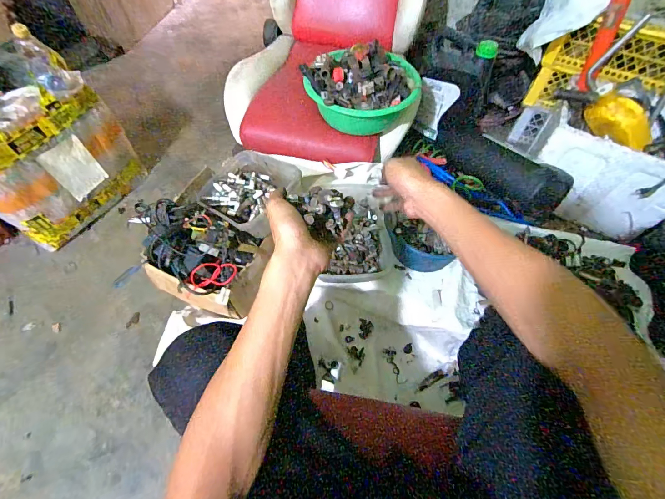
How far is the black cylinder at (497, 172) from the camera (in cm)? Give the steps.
Edges: (436, 138), (566, 197)
True size ≈ 35.7 cm
Apparent size = √((566 - 436)² + (197 - 138)²) = 143 px
Focal length ≈ 350 px
Distance = focal length · true size / apparent size = 350 · 35.7 / 143 = 87.4 cm
